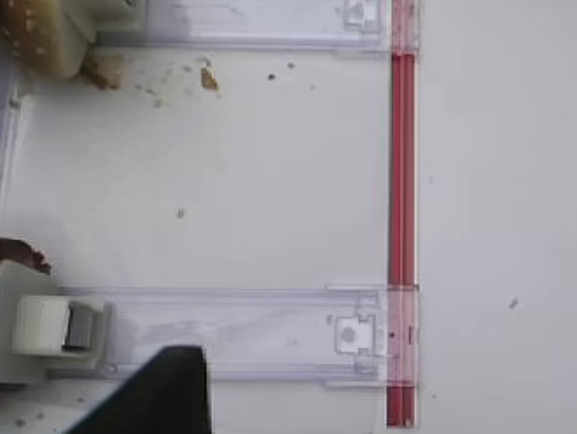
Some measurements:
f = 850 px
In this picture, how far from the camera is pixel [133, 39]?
~36.5 cm.

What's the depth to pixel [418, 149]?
~34.3 cm.

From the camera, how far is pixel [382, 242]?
~33.6 cm.

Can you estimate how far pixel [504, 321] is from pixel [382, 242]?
~5.7 cm.

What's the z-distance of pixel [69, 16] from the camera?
~30.9 cm.

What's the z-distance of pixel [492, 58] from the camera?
~34.7 cm.

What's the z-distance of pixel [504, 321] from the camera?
~32.5 cm.

